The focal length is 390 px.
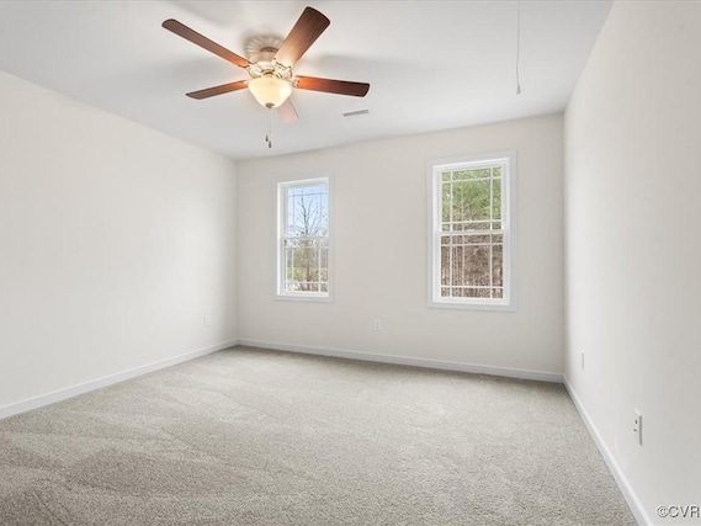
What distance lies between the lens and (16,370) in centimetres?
287

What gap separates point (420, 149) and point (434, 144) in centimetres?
15

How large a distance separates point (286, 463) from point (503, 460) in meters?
1.26

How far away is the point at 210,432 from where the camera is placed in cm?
259

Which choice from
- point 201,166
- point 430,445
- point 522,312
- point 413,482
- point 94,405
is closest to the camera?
point 413,482

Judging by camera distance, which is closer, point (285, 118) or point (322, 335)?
point (285, 118)

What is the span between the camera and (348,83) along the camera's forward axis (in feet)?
7.99

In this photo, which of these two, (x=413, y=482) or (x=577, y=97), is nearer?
(x=413, y=482)

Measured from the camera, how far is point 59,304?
10.4 ft

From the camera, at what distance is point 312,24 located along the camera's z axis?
1.93 metres

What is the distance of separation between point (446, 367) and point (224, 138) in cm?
352

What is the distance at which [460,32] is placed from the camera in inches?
94.0

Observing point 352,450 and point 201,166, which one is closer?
point 352,450

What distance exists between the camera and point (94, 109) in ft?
11.2

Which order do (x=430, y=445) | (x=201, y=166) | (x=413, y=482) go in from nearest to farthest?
(x=413, y=482) < (x=430, y=445) < (x=201, y=166)

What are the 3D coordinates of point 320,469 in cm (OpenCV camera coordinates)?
(-17, 115, 215)

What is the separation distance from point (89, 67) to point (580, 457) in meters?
4.13

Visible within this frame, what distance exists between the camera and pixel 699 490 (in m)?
1.31

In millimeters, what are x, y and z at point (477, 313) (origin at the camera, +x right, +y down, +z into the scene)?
(1306, 522, 4047)

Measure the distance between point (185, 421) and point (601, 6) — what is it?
366 cm

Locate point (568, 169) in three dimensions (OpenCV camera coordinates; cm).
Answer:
(190, -82, 345)

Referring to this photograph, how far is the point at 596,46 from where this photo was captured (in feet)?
8.16

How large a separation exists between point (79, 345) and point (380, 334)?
9.67ft
